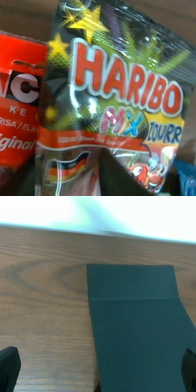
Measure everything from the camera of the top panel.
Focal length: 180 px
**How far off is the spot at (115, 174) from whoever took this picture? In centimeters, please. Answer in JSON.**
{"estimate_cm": 7}

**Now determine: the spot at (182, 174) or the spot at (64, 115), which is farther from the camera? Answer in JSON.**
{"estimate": "spot at (182, 174)"}

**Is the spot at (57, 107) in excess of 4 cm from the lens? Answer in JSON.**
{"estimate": true}

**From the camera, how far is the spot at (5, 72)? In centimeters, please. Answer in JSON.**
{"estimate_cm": 7}

